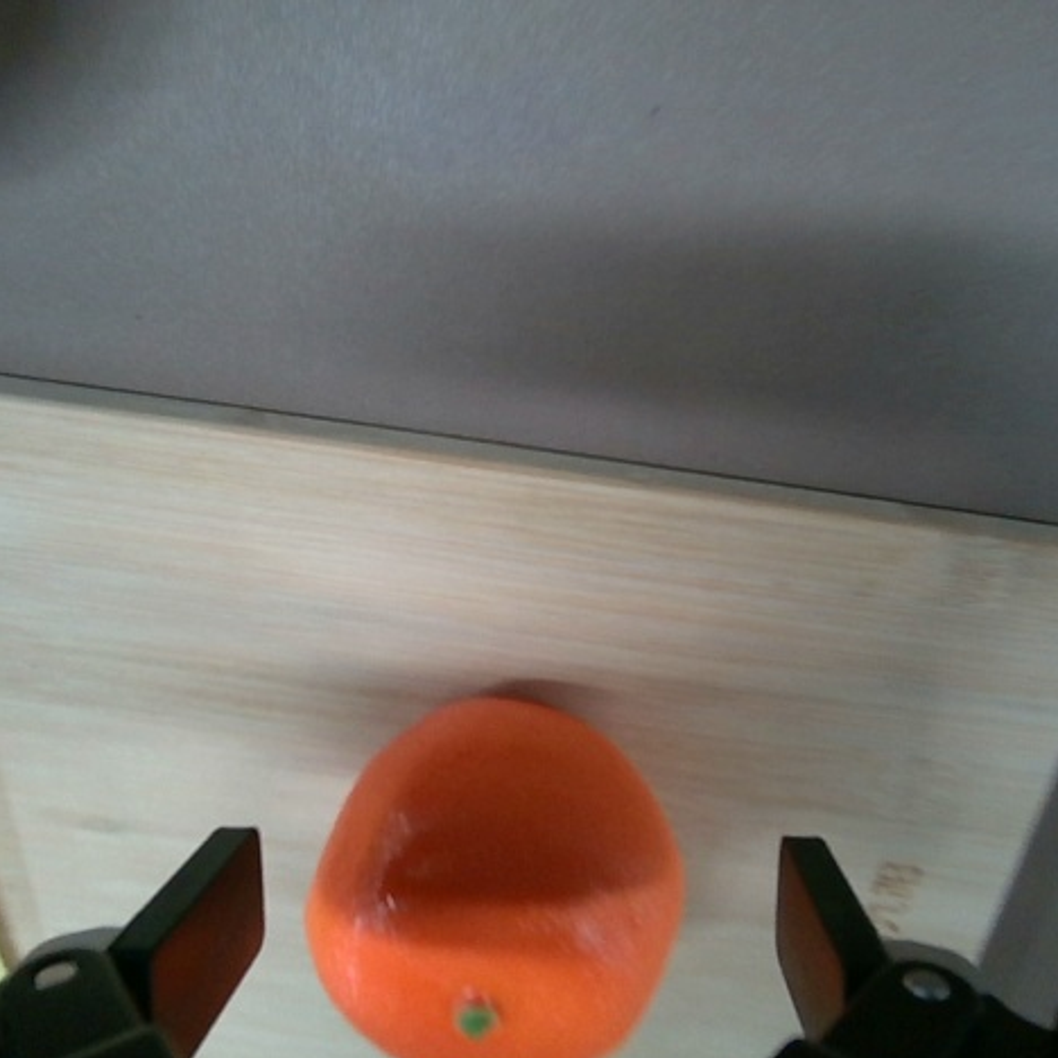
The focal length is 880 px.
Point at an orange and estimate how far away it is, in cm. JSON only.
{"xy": [496, 898], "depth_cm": 15.1}
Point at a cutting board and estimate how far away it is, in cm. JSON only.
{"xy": [191, 609], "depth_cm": 19.2}
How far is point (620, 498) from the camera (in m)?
0.18
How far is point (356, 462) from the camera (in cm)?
17.8
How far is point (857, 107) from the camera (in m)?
0.16
